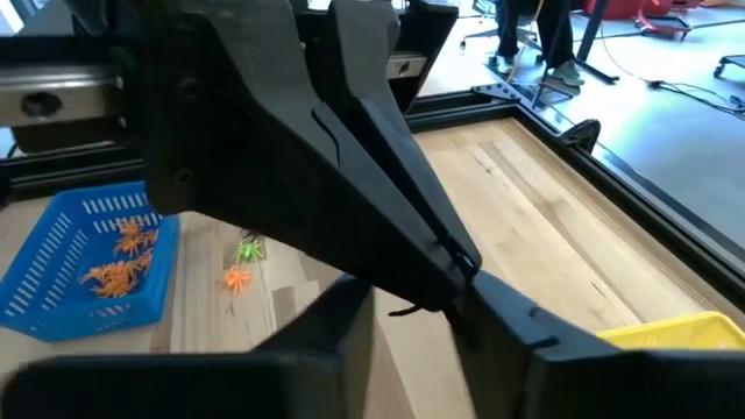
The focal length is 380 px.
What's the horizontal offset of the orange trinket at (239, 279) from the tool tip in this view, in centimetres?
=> 14.9 cm left.
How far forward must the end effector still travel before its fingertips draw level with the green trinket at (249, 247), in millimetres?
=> 262 mm.
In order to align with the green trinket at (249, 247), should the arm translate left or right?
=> Left.
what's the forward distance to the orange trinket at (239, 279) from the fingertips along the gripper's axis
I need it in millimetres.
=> 223 mm.
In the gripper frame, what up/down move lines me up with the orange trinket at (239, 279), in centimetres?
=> 13.6 cm down.
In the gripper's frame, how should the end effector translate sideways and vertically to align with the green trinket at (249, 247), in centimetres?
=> 15.0 cm left, then 12.0 cm down.
